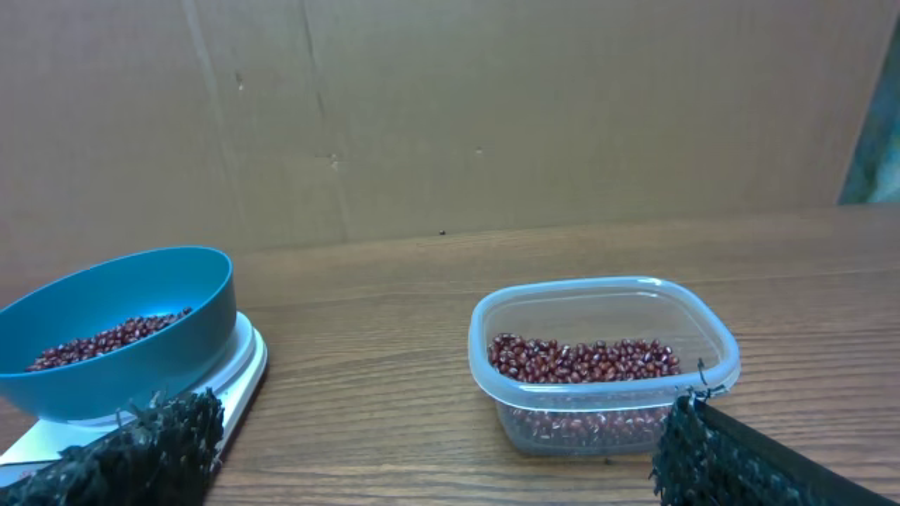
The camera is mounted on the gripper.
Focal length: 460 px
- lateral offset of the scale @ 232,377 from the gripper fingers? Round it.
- Roughly 17 centimeters to the left.
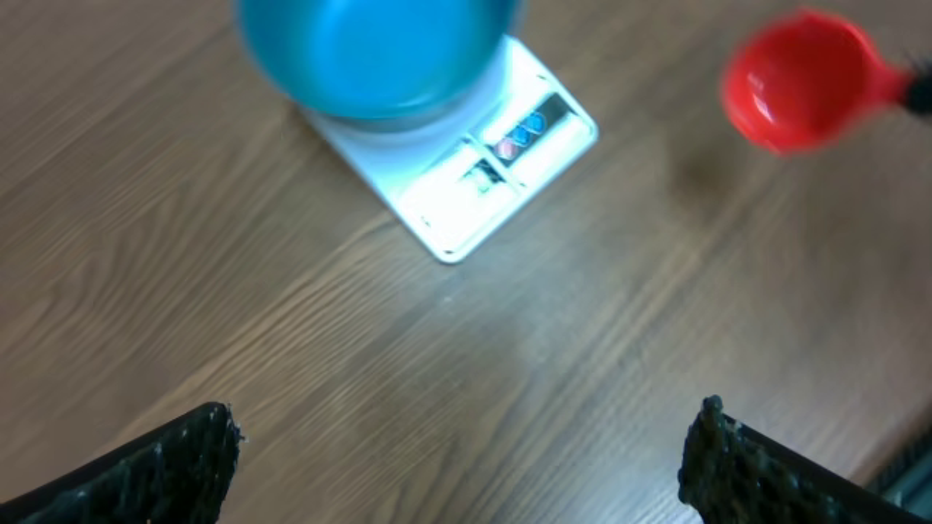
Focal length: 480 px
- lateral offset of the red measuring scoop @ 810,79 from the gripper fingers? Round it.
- Roughly 18 centimeters to the right.
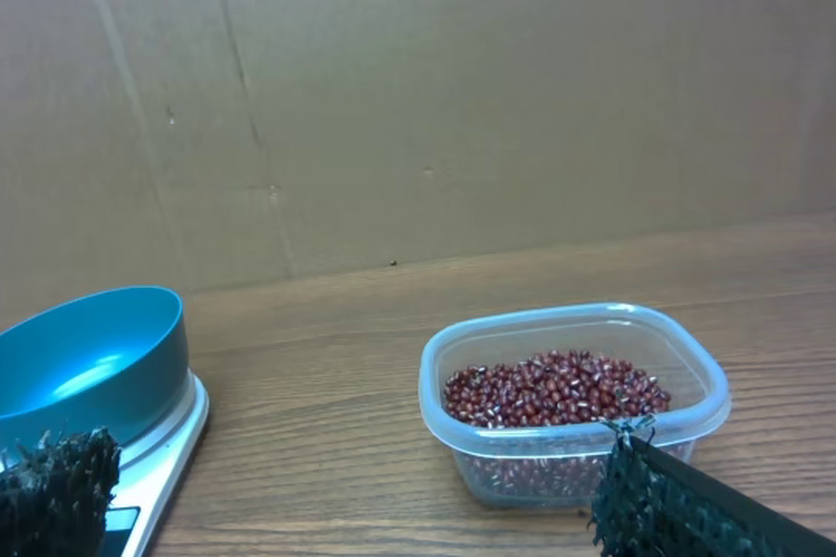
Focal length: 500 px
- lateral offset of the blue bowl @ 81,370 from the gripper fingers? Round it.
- Roughly 25 centimeters to the left.
